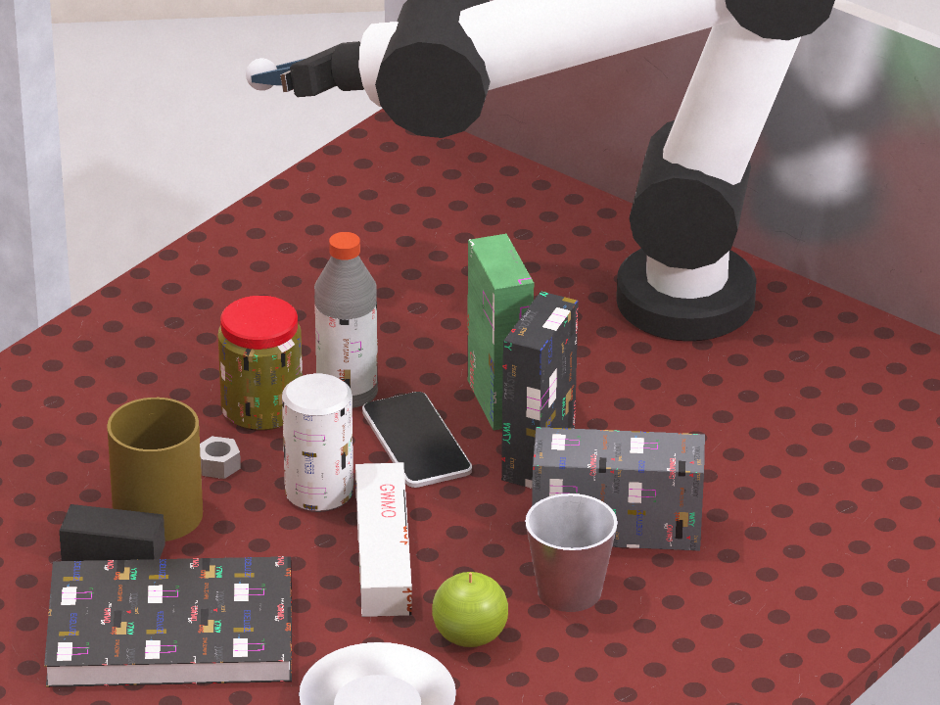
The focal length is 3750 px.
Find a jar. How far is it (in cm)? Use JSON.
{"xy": [258, 359], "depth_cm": 364.8}
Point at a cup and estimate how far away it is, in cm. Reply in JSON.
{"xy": [570, 549], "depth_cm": 341.9}
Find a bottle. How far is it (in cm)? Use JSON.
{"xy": [347, 319], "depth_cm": 367.4}
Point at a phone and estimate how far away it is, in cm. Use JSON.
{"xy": [417, 439], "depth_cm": 368.1}
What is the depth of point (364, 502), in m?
3.552
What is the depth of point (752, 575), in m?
3.523
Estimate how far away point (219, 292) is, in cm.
390.2
